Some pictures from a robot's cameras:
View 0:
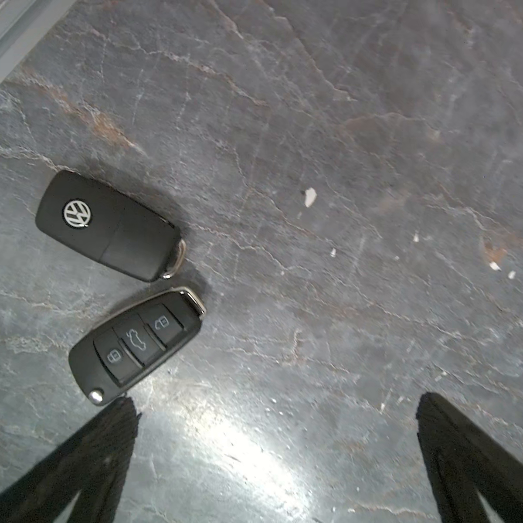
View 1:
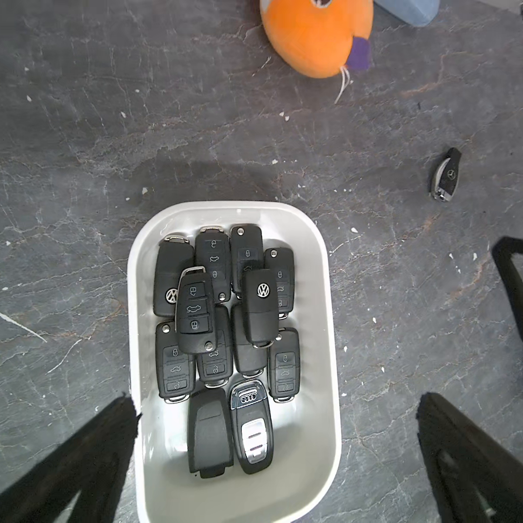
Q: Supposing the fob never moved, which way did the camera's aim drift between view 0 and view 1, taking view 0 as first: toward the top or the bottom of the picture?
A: the top
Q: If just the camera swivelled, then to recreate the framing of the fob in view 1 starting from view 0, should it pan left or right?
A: left
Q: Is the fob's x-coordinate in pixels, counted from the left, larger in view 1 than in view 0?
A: yes
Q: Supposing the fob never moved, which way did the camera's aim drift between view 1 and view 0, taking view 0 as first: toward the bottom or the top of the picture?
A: the top
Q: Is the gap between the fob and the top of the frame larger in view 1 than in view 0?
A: yes
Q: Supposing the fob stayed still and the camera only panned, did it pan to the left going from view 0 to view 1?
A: yes
